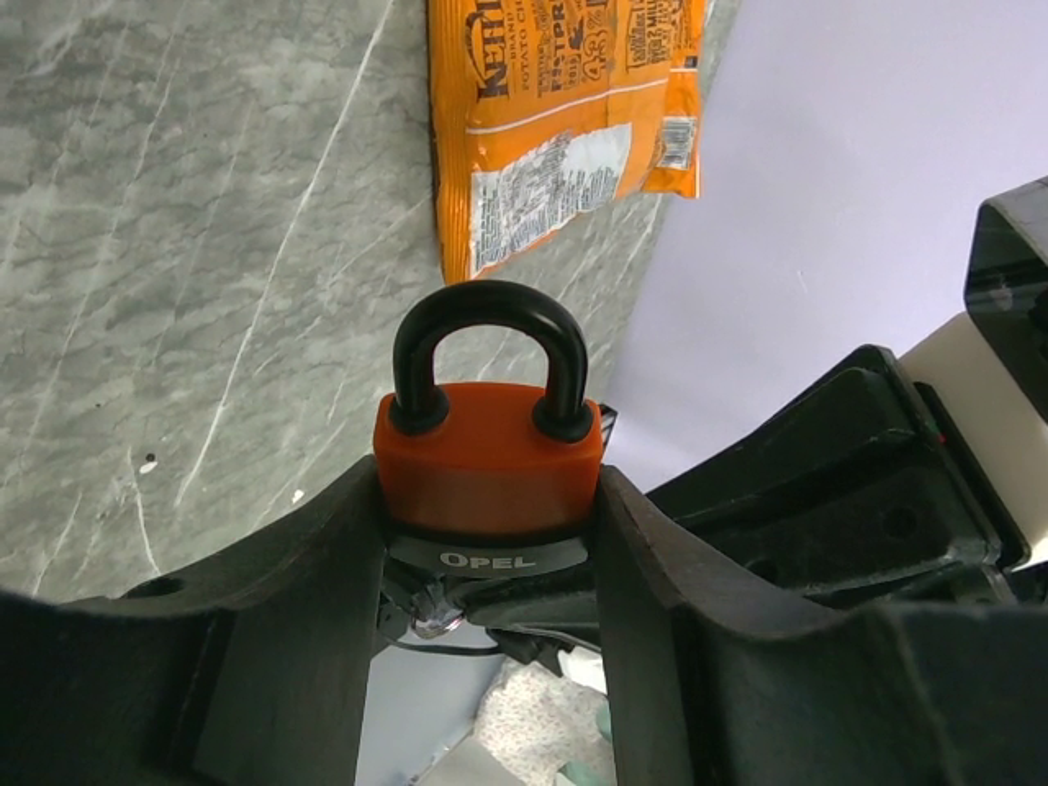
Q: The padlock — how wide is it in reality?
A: 1.6 inches
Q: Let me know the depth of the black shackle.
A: 4.0 inches
